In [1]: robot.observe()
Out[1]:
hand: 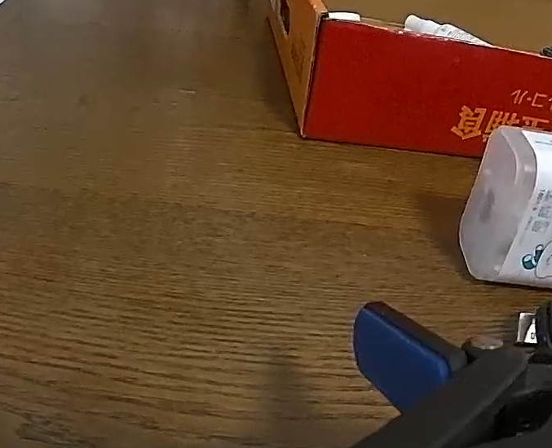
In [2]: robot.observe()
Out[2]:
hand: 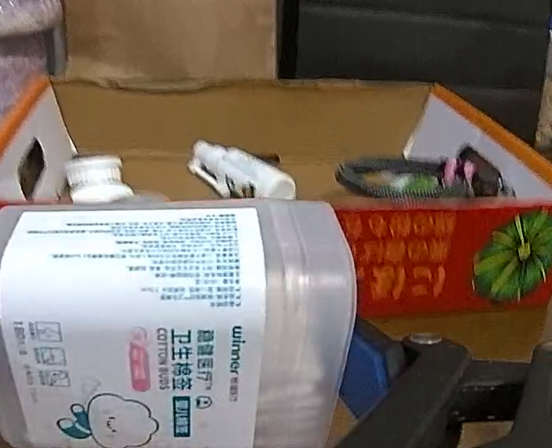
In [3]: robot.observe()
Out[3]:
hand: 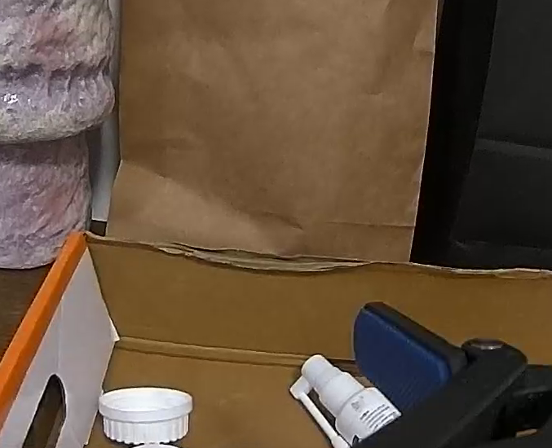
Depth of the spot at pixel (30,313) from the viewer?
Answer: It's about 22.6 cm away.
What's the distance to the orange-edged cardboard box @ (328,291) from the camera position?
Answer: Roughly 32.1 cm.
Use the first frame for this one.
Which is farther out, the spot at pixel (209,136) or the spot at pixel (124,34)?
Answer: Probably the spot at pixel (124,34).
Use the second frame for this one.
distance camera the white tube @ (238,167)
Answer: Somewhere near 43.6 cm.
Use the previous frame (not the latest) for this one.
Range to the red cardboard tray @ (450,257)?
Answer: Roughly 31.3 cm.
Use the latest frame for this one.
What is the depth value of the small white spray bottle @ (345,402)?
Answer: 28.4 cm from the camera.
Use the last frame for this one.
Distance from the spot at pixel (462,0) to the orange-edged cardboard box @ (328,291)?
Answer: approx 20.5 cm
